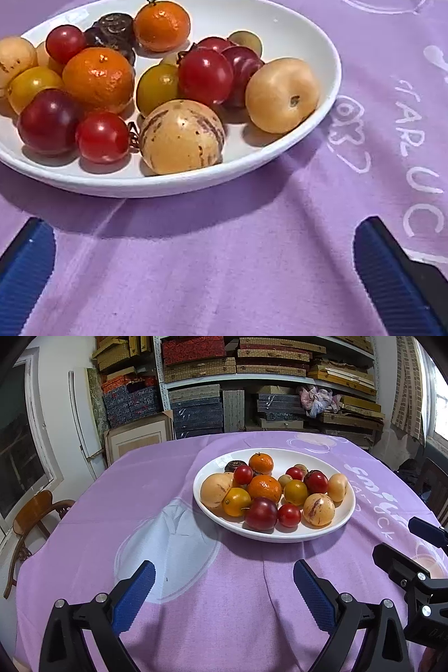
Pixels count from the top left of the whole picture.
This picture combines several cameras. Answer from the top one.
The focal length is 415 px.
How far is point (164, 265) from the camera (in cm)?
19.2
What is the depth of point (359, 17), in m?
0.411
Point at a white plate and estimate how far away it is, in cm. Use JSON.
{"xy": [318, 54], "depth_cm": 29.1}
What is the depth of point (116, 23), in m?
0.350
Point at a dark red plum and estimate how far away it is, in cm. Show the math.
Pixel: (50, 121)
Endpoints: (41, 156), (58, 89)
Span in pixels = sqrt((58 - 41)^2 + (156 - 89)^2) = 69 px
Actual span: about 4.0 cm
Depth = focal length * actual span / span in pixels = 415 * 4.0 / 69 = 24.1 cm
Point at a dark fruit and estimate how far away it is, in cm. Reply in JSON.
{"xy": [112, 30], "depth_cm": 34.5}
